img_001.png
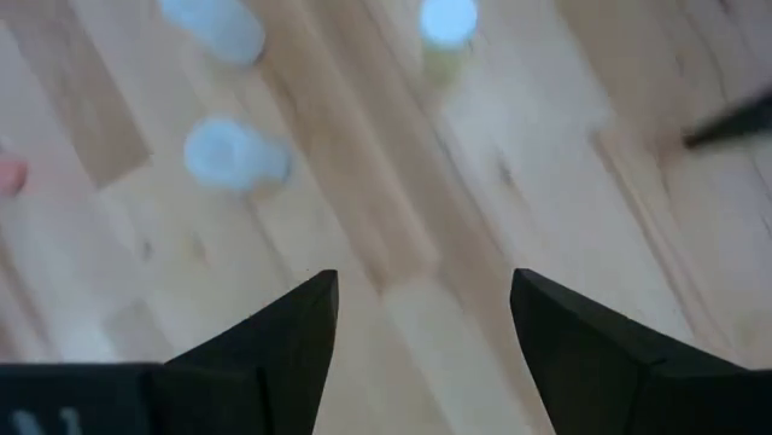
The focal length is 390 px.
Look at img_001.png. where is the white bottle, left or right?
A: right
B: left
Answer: B
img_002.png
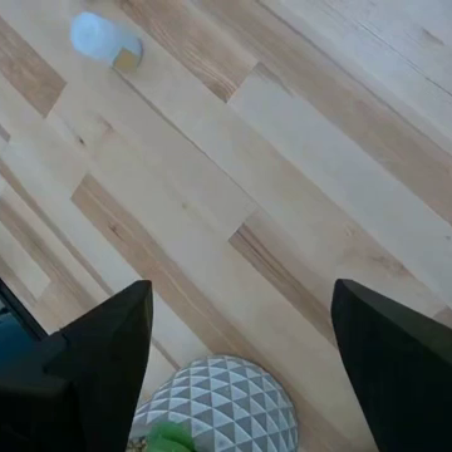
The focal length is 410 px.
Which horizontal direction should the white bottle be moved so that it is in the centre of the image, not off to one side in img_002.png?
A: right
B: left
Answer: A
